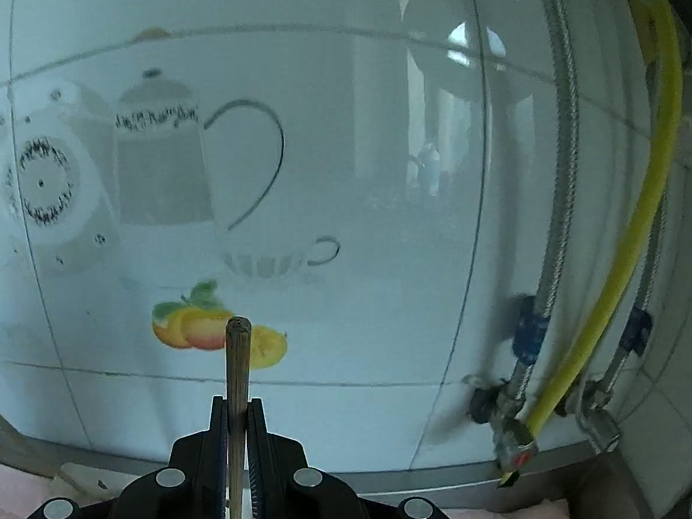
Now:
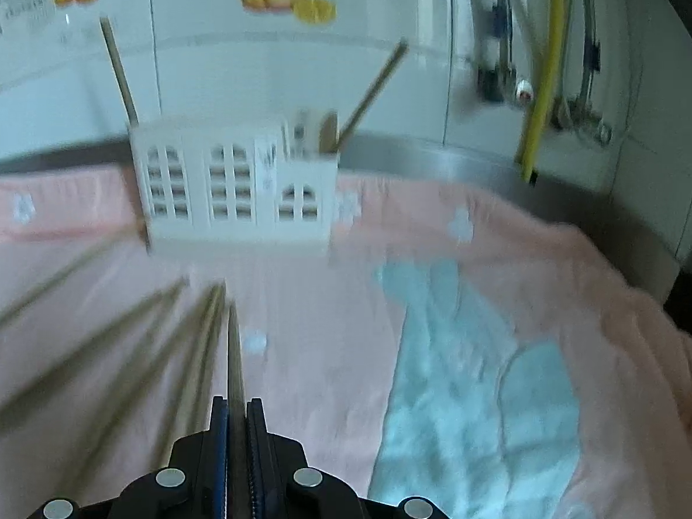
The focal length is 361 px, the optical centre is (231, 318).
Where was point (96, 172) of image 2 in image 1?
[32, 477]
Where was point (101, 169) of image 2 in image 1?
[36, 477]
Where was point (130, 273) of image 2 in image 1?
out of view
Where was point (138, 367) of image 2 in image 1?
out of view
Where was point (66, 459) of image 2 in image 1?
out of view
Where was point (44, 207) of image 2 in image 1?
out of view
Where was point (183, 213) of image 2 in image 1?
out of view
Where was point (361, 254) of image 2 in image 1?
out of view
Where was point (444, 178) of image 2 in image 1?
hidden
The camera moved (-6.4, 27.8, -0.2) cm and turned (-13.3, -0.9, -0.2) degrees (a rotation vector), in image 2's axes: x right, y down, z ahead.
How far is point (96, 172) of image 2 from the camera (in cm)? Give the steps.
Match in image 1: (32, 477)
Lens distortion: too large to triangulate
Depth by eye ≈ 38.2 cm
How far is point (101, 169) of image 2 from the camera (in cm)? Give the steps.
Match in image 1: (36, 477)
Lens distortion: too large to triangulate
Depth by eye ≈ 38.0 cm
